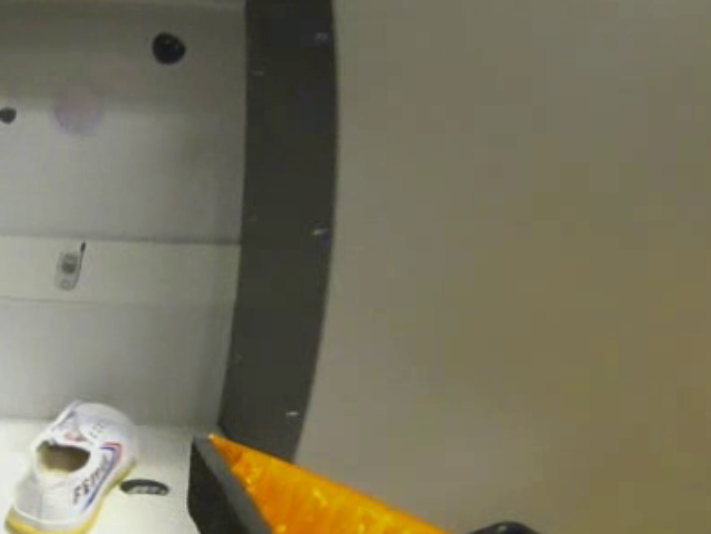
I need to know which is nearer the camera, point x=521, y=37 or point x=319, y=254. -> point x=521, y=37
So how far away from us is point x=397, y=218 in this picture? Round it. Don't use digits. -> fourteen inches
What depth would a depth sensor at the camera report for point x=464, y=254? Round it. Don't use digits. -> twelve inches
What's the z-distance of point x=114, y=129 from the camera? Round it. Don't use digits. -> twenty-two inches
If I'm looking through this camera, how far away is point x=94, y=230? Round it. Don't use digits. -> twenty-two inches
